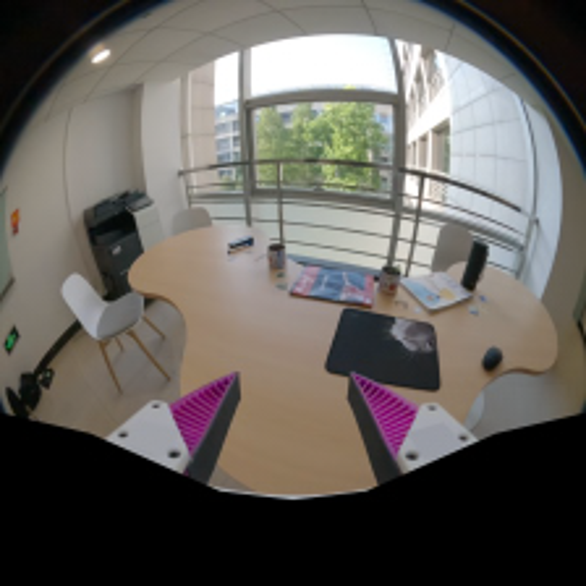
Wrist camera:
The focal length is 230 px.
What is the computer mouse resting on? The table
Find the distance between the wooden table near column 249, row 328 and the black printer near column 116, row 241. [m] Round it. ~1.7 m
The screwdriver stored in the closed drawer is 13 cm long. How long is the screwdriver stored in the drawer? The screwdriver in the drawer is 13 cm long.
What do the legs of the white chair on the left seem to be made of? Wood
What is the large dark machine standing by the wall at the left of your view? It is a black printer or copier.
